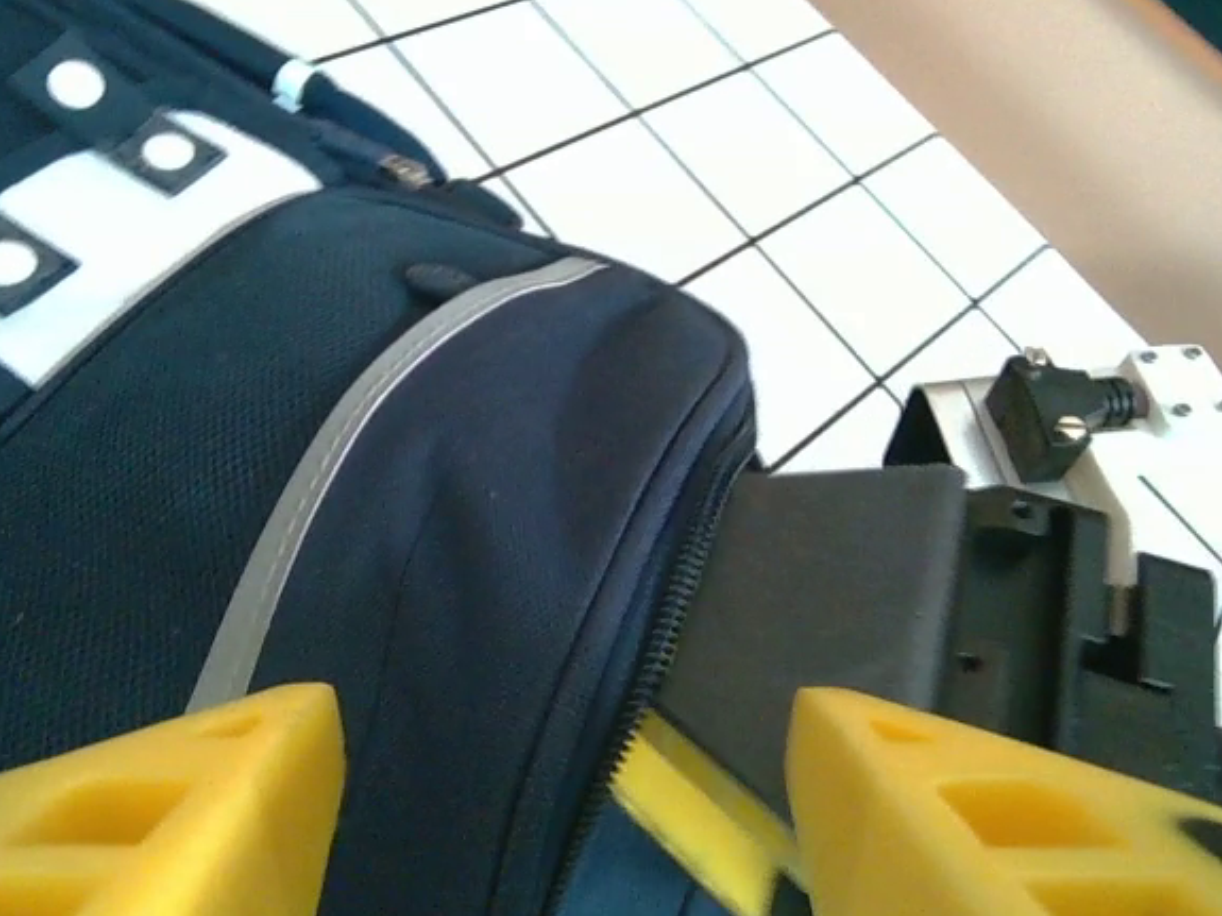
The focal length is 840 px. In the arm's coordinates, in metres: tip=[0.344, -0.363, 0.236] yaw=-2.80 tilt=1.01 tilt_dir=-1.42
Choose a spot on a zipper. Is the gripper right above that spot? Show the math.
Zipper: at (689, 568)
Going straight down, the gripper lands at: (360, 840)
Gap right in the picture: about 0.026 m
Gap up in the picture: about 0.027 m
Picture right, in the arm's axes = (cos(yaw), sin(yaw)) = (cos(-2.80), sin(-2.80)) = (-0.942, -0.335)
Picture up, in the arm's axes = (-sin(yaw), cos(yaw)) = (0.335, -0.942)
Move = gap right * picture right + gap up * picture up = 0.026 * (-0.942, -0.335) + 0.027 * (0.335, -0.942) = (-0.015, -0.034) m
Target = tip + move = (0.344, -0.363) + (-0.015, -0.034) = (0.329, -0.397) m
Distance to move = sqrt((-0.015)^2 + (-0.034)^2) = 0.037 m
Lined up (within 0.02 m)? 0.037 >= 0.02, so no
